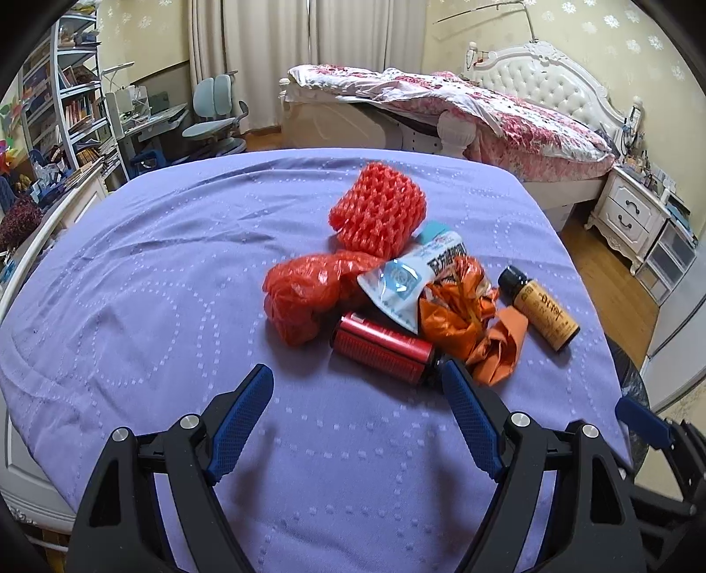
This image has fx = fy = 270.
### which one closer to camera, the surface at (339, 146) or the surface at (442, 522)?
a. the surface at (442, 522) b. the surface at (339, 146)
a.

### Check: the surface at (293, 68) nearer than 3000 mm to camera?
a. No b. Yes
b.

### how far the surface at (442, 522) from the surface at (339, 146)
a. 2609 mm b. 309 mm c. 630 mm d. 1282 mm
d.

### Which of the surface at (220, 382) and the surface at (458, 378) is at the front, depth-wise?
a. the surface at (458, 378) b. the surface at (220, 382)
a.

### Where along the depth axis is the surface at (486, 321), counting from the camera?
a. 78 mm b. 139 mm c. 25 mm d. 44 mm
b.

